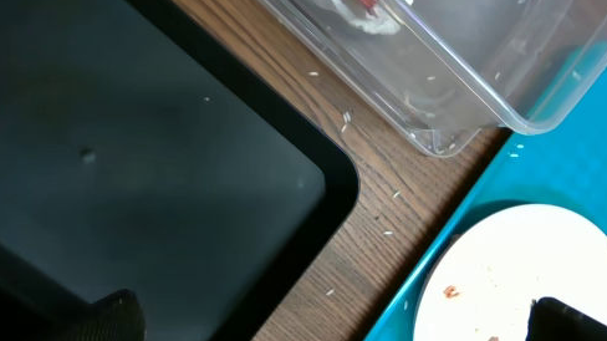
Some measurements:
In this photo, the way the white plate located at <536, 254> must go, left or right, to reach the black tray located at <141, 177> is left.
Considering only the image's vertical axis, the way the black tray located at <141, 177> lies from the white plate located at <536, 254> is up.
